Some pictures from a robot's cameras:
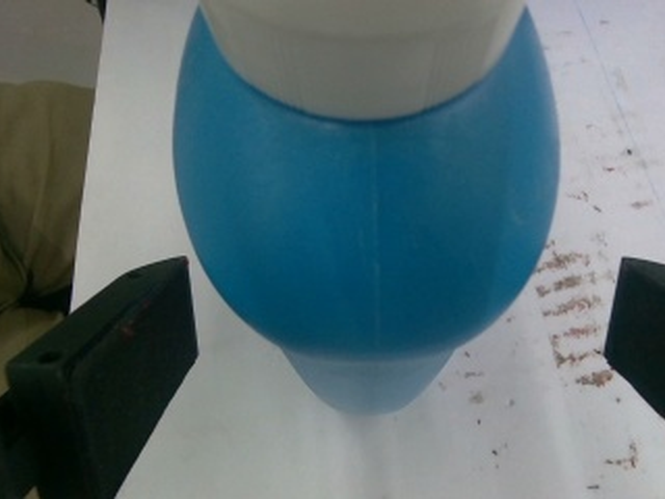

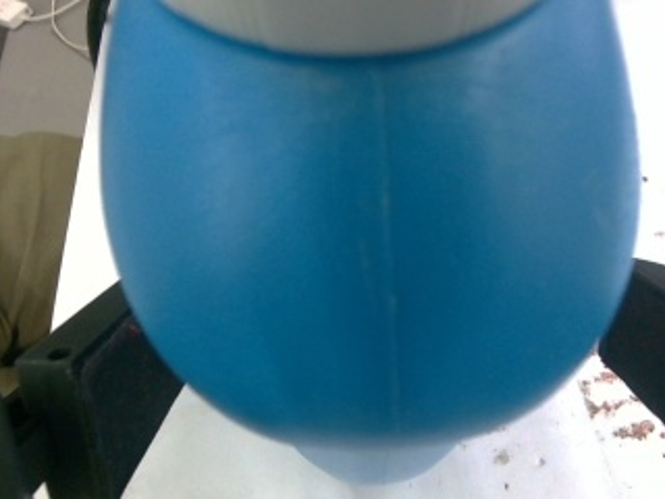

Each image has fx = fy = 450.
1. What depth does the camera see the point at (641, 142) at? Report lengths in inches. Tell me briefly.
9.1 inches, roughly.
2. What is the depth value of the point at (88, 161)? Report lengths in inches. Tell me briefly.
Approximately 10.0 inches.
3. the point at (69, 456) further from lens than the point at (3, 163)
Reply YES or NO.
NO.
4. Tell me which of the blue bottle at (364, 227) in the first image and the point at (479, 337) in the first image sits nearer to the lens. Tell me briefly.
The blue bottle at (364, 227) in the first image, it seems.
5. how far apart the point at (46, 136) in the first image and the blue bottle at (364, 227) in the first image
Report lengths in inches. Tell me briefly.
Just about 16.4 inches.
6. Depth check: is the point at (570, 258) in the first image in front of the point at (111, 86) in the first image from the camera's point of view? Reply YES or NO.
YES.
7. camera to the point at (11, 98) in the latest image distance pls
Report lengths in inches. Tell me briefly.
Close to 46.4 inches.
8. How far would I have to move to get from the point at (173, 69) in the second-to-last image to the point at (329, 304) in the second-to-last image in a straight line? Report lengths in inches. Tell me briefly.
Estimated: 10.5 inches.
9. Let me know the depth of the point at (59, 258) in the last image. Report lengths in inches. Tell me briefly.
It's 14.6 inches away.
